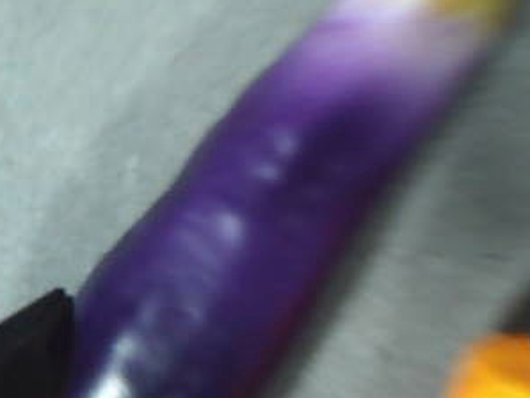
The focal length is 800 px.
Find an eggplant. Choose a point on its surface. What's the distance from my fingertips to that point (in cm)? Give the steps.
Where the fingertips would meet: at (308, 312), depth: about 12.3 cm
Eggplant: at (191, 310), depth: about 17.8 cm
Ahead = object depth - fingertip depth = 17.8 - 12.3 = 5.5 cm
Right of the fingertips: about -2.6 cm
Down from the fingertips: about 1.3 cm
Total distance = sqrt(ahead^2 + right^2 + down^2) = sqrt(5.5^2 + (-2.6)^2 + 1.3^2) = 6.2 cm
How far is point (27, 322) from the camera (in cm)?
10.8
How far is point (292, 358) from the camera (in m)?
0.203
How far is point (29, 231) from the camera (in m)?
0.220
